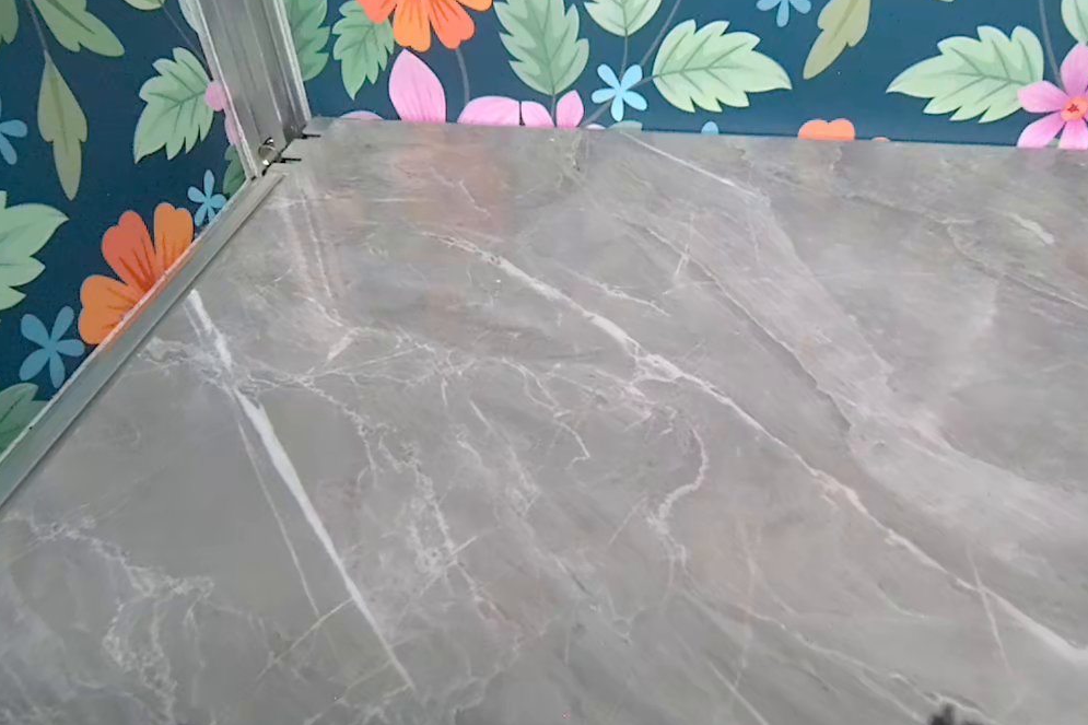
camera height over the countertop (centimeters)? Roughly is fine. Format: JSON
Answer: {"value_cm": 19}
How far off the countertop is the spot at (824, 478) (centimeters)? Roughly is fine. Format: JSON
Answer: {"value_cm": 0}
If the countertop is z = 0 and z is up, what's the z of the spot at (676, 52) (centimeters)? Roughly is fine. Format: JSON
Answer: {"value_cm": 3}
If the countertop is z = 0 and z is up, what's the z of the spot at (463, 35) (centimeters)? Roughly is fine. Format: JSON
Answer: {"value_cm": 3}
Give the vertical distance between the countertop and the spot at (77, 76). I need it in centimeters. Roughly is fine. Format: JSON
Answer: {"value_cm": 5}
